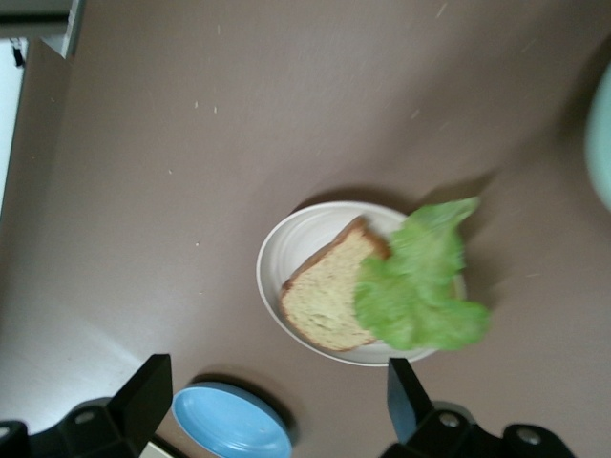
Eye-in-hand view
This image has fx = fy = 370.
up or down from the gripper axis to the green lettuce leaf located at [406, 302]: down
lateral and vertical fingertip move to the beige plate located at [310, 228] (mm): right 15, up 39
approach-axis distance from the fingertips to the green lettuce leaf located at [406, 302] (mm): 152
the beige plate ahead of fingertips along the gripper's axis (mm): 197
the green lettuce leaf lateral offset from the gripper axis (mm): right 97
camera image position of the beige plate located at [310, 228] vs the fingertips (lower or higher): higher
